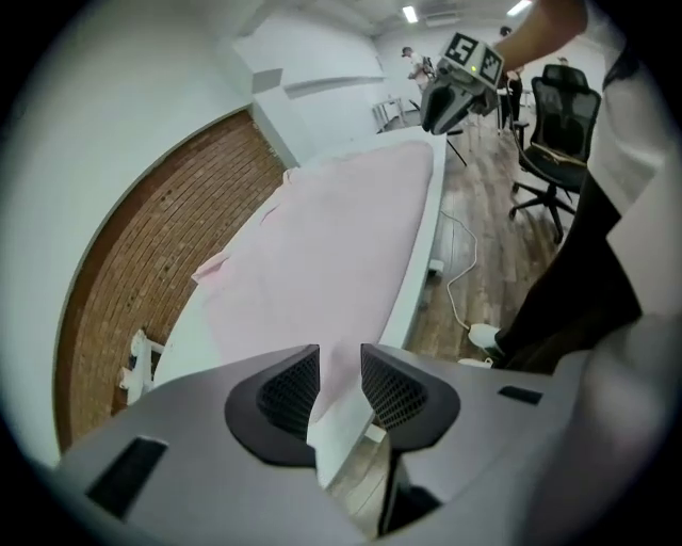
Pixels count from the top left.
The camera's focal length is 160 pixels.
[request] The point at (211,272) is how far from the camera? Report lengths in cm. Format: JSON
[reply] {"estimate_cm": 38.0}
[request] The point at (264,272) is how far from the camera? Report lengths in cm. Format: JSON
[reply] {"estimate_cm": 24.1}
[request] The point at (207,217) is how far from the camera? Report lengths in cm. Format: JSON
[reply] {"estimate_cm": 107.1}
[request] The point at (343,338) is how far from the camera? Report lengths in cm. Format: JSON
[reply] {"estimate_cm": 13.3}
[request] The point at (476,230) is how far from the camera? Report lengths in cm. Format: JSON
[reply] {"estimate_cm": 91.1}
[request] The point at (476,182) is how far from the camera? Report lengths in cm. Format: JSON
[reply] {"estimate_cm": 114.1}
